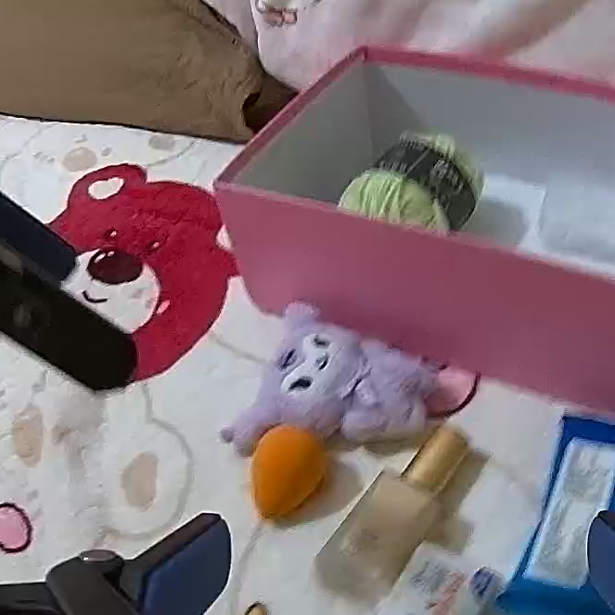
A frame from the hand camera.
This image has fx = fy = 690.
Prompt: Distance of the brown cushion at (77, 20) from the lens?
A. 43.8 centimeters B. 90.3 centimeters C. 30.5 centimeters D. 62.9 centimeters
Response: D. 62.9 centimeters

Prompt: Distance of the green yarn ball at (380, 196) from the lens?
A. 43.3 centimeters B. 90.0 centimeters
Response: A. 43.3 centimeters

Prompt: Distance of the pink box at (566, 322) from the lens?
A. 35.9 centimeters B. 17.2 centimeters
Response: A. 35.9 centimeters

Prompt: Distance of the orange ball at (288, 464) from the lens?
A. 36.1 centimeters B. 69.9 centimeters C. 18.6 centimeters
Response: A. 36.1 centimeters

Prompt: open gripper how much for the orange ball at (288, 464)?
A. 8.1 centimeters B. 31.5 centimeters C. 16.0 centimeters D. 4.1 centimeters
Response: D. 4.1 centimeters

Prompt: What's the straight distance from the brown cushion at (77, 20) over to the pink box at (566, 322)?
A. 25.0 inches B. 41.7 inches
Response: A. 25.0 inches

